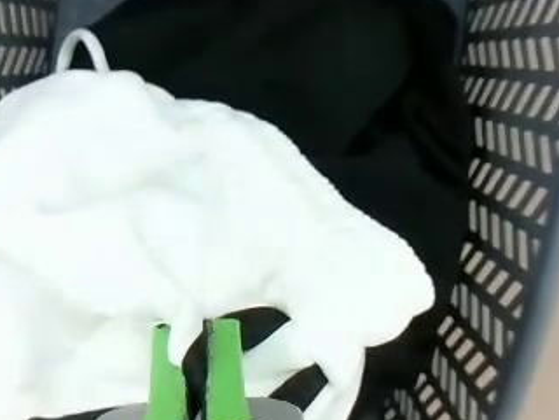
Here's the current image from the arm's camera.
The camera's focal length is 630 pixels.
point (91,149) depth from viewpoint - 6.7 in.
distance from point (526,273) to point (20,322) - 6.6 in.
point (526,273) depth value - 8.4 in.
range to point (63,21) - 11.4 in.
closest to lens, point (35,168) or point (278,37) - Point (35,168).
distance camera to point (20,322) - 6.3 in.
point (462,130) range from camera - 10.1 in.
